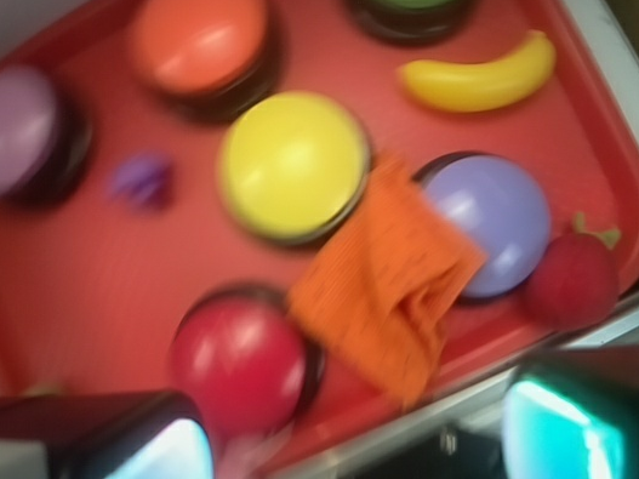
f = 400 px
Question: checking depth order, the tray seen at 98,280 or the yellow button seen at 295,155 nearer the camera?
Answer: the yellow button

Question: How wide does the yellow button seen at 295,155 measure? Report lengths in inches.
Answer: around 3.2 in

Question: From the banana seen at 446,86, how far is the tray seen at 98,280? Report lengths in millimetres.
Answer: around 234 mm

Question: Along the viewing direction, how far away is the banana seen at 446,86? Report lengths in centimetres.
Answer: around 22.0 cm

